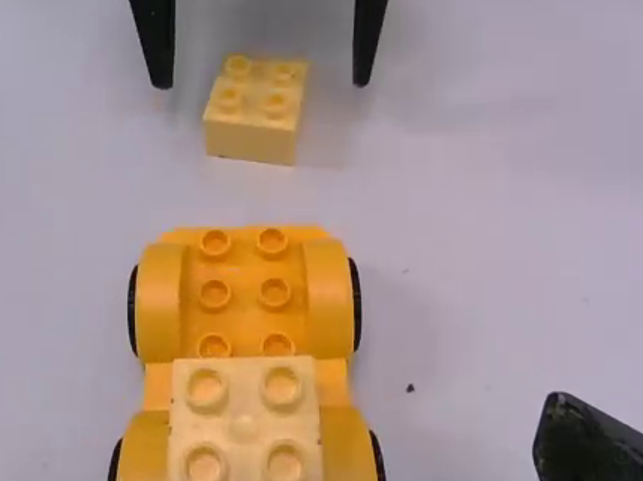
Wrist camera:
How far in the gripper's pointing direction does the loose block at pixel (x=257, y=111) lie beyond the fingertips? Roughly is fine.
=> Around 5 in.
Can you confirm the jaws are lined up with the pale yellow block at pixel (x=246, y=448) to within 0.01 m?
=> No.
